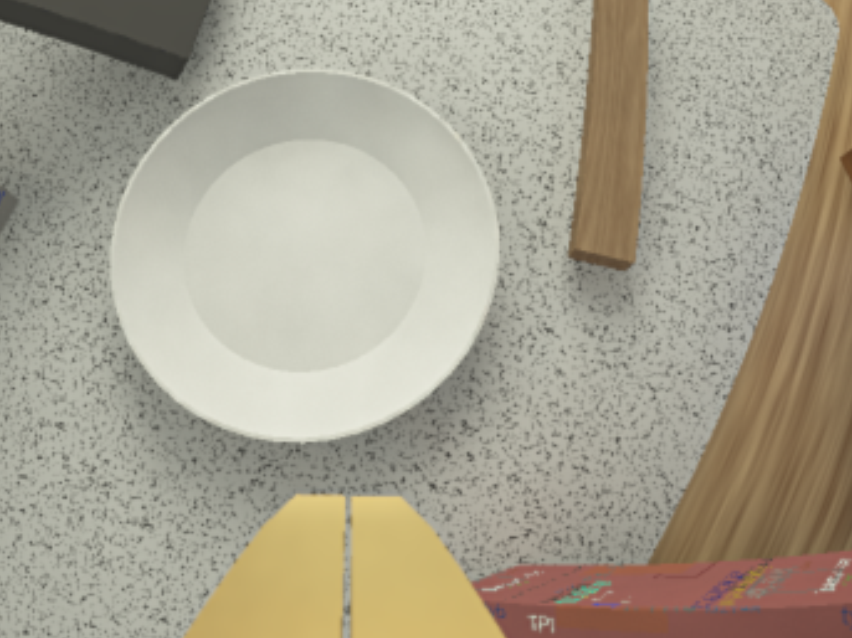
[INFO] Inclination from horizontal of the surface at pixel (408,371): 28 deg
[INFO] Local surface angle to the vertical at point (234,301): 90 deg
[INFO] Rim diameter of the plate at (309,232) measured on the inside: 5.5 inches
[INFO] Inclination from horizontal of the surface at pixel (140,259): 29 deg
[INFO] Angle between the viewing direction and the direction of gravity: 12 deg
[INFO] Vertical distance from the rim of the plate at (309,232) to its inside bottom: 0.5 inches
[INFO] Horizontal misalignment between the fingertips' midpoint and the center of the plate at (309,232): 3.4 inches
